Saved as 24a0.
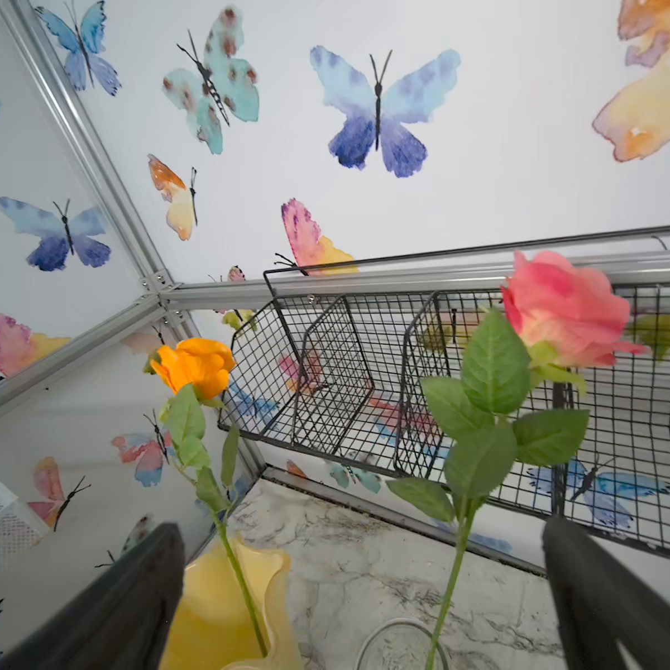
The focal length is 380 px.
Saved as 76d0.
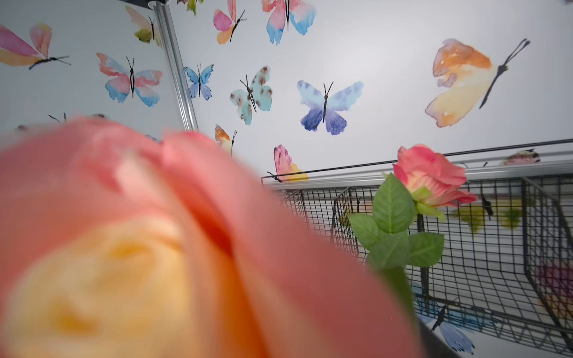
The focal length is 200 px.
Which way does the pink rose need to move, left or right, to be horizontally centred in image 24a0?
left
